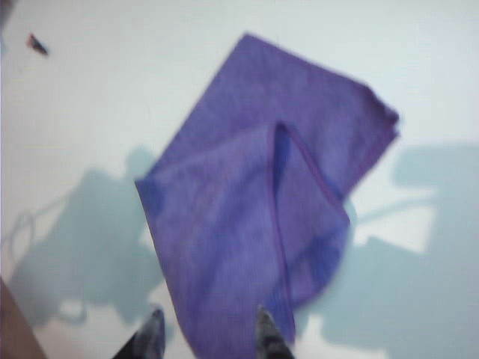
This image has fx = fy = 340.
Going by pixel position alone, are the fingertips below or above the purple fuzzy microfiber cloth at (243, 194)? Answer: Below.
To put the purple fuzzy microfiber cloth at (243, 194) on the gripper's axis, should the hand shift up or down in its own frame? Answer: Down.
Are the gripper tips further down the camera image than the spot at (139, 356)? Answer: No.
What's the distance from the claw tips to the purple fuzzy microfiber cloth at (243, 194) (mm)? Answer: Approximately 143 mm.
